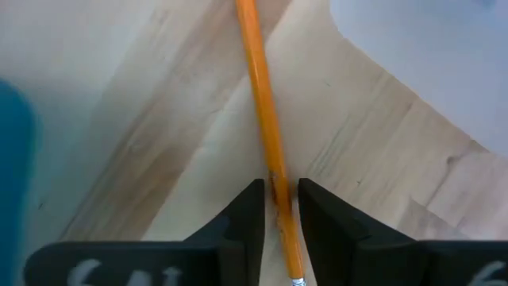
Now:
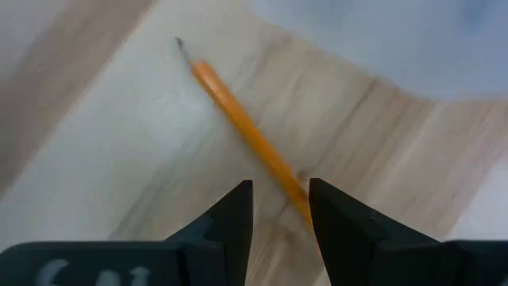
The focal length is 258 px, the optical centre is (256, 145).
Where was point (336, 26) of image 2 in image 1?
out of view
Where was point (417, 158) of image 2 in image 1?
out of view
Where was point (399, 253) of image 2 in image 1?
on the gripper
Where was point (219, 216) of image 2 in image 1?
on the gripper
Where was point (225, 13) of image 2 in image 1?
out of view
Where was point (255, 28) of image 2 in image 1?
out of view
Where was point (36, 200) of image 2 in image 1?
[193, 192]
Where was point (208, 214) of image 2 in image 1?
on the gripper
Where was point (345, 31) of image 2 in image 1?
out of view
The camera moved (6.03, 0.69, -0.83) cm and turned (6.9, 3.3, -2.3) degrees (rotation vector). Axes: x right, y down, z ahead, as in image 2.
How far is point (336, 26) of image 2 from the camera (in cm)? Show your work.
In image 1: out of view, so can't triangulate
Depth ≈ 12.2 cm
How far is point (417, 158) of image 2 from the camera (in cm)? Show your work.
In image 1: out of view, so can't triangulate
Depth ≈ 12.7 cm
